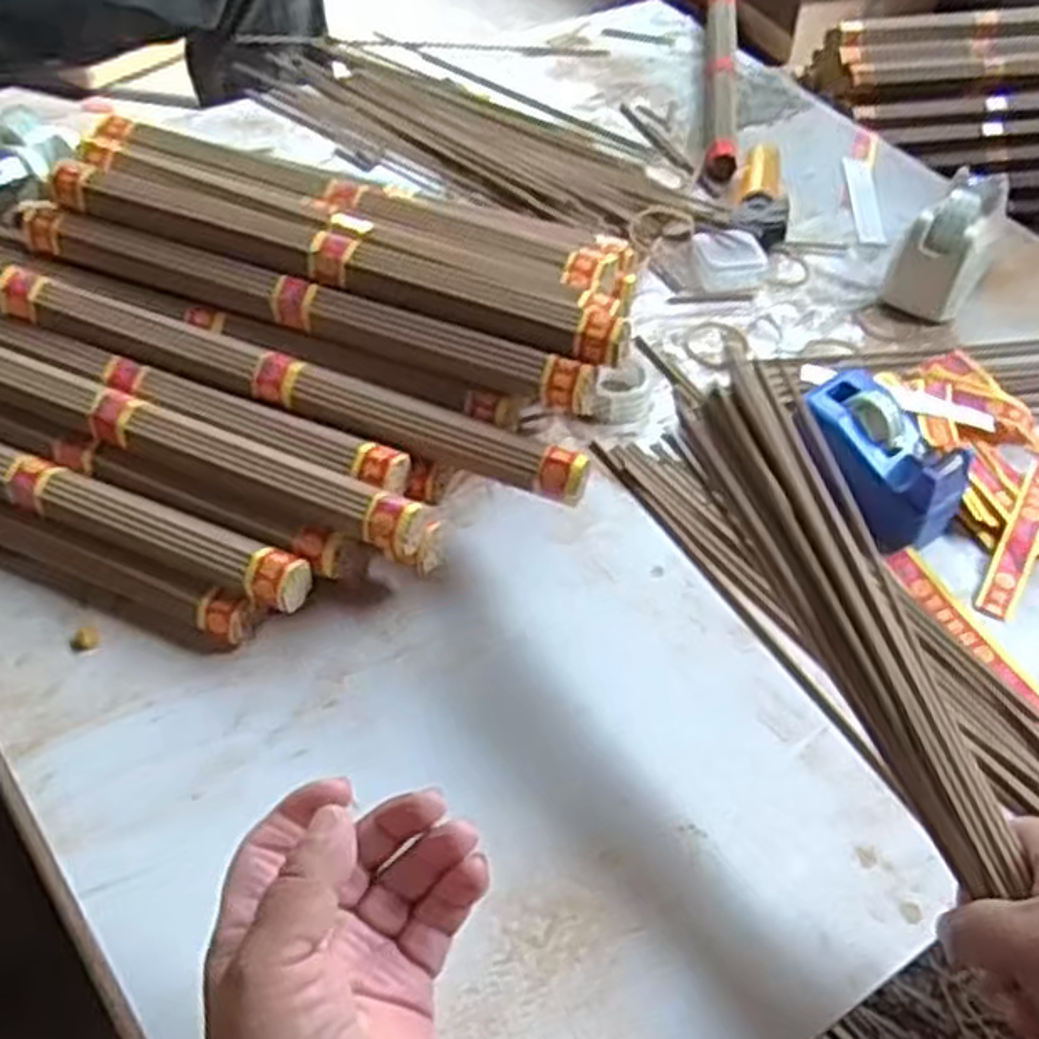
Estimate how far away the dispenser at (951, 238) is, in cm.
72.1
